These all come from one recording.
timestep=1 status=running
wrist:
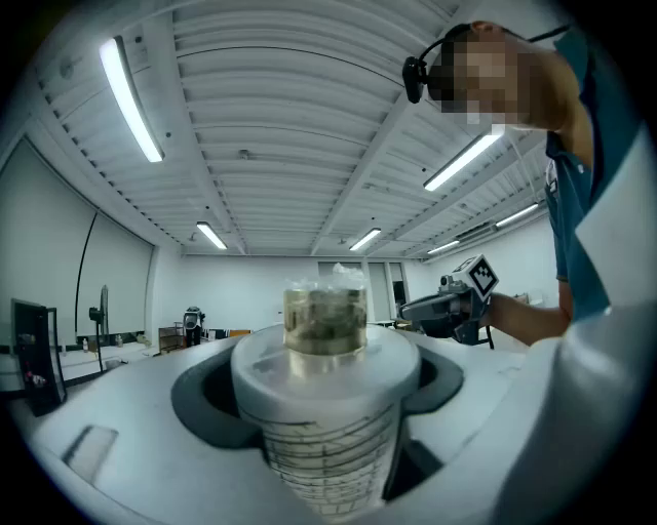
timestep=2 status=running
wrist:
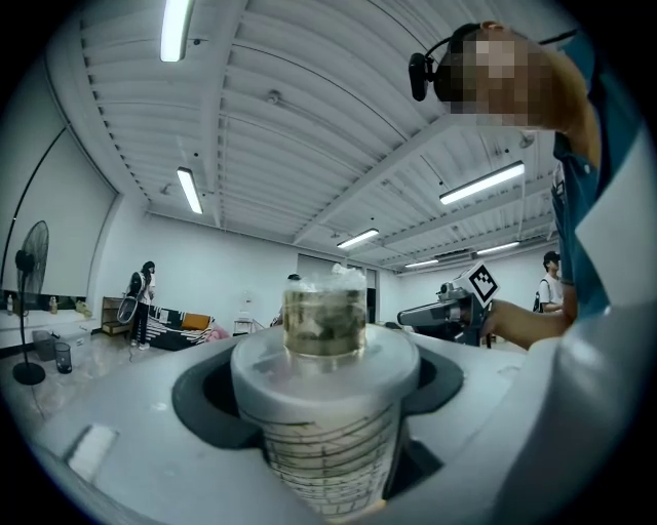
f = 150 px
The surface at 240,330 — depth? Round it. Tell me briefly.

Roughly 2.9 m.

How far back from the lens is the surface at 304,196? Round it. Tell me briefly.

Its depth is about 2.5 m.

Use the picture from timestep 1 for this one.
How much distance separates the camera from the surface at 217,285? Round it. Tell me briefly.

Around 3.8 m.

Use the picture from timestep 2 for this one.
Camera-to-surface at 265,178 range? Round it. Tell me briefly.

About 2.1 m from the camera.

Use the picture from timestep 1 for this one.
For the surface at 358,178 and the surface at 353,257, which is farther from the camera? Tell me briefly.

My answer is the surface at 353,257.

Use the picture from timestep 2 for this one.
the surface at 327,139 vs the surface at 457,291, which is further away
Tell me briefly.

The surface at 327,139 is further.

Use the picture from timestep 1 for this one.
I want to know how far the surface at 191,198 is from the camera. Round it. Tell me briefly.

Estimated at 1.9 m.

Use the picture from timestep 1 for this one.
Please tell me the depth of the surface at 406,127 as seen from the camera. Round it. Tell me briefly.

1.2 m, roughly.

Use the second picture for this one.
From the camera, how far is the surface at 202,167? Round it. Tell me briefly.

The camera is 1.7 m from the surface at 202,167.

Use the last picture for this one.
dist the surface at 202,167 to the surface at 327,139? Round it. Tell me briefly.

Close to 1.9 m.

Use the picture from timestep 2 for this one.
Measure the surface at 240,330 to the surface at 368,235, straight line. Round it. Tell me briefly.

Somewhere around 3.3 m.

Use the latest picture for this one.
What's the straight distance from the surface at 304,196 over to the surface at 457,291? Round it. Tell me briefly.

It's about 2.6 m.

